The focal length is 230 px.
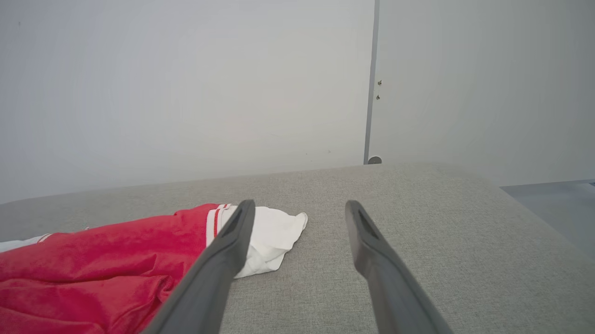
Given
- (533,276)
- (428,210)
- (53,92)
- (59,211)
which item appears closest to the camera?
(533,276)

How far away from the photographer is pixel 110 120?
1.830 feet

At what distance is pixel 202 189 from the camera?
0.415 metres

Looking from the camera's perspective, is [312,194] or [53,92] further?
[53,92]

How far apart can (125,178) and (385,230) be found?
67.9 cm

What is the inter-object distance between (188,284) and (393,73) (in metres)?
0.664

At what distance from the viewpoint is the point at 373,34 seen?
50.9 centimetres

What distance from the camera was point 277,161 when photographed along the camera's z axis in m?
0.638

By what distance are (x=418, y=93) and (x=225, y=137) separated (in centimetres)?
53.1

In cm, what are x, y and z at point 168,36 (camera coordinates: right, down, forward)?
(-27.0, -27.6, 48.2)

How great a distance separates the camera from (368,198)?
35.0cm

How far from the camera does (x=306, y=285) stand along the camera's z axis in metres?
0.231

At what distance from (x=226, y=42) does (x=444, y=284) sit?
555 millimetres

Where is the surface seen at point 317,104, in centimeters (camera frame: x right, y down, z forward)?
(5.3, -15.3, 57.2)

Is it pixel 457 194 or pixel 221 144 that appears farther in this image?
pixel 221 144

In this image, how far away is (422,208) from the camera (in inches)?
12.78

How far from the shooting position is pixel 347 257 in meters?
0.256
